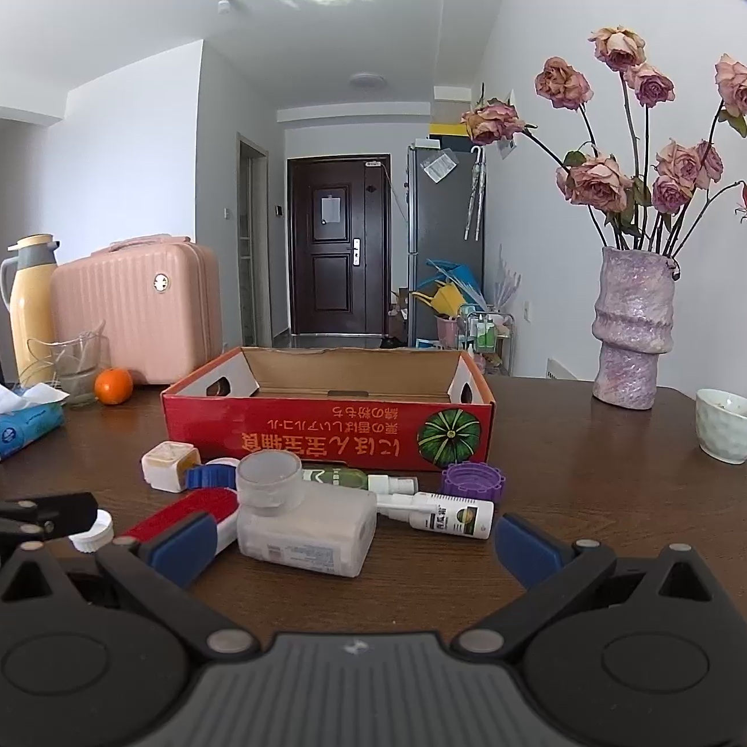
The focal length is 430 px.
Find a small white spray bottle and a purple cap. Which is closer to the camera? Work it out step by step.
Small white spray bottle: at (443, 512), depth ≈ 29.9 cm
Purple cap: at (473, 480), depth ≈ 34.9 cm
Comparison: 29.9 < 34.9
Closer: small white spray bottle
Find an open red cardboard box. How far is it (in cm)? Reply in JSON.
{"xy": [328, 431], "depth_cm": 39.6}
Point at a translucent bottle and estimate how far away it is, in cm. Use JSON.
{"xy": [305, 529], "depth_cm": 26.0}
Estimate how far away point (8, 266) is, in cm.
62.6
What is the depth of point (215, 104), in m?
2.46
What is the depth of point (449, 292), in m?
2.63
